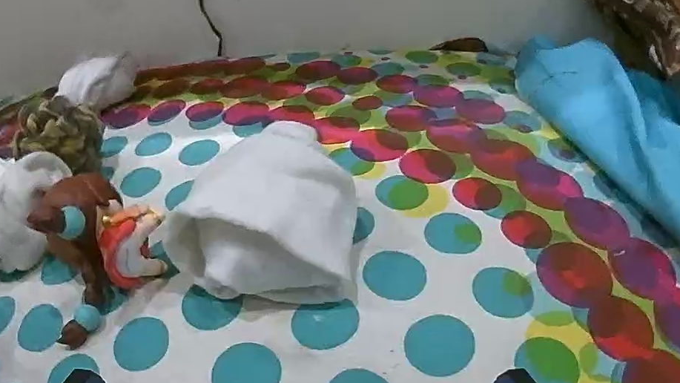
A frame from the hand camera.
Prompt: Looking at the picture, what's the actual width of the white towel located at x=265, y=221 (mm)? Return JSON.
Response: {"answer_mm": 64}

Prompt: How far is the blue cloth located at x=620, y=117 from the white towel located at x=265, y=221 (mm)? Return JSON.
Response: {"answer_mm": 193}

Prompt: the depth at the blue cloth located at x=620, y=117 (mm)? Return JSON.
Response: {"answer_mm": 190}

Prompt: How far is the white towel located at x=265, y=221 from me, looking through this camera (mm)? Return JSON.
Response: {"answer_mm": 145}

